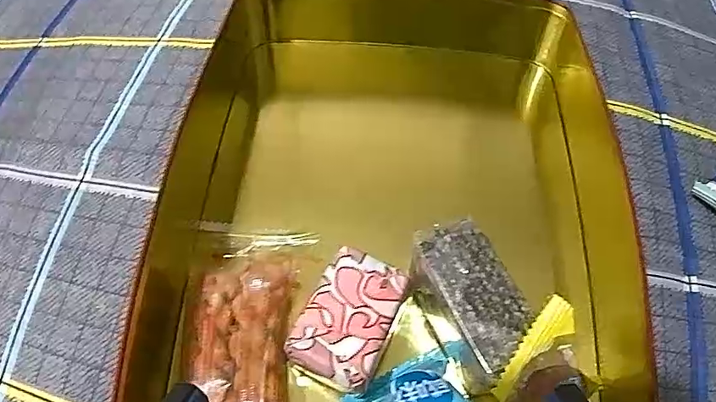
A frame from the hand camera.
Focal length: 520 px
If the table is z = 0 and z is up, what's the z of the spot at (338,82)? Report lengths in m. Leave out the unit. 0.000
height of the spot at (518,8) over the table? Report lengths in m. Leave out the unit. 0.041
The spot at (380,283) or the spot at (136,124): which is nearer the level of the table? spot at (136,124)
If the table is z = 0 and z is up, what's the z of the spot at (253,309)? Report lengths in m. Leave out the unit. 0.019
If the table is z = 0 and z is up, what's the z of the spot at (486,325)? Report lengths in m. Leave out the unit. 0.037
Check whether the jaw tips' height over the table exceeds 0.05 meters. yep
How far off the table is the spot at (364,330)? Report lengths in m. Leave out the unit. 0.026
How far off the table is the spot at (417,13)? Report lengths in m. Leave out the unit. 0.028
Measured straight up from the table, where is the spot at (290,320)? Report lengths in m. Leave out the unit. 0.018
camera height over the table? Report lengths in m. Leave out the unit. 0.199
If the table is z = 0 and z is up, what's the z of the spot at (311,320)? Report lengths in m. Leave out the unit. 0.025
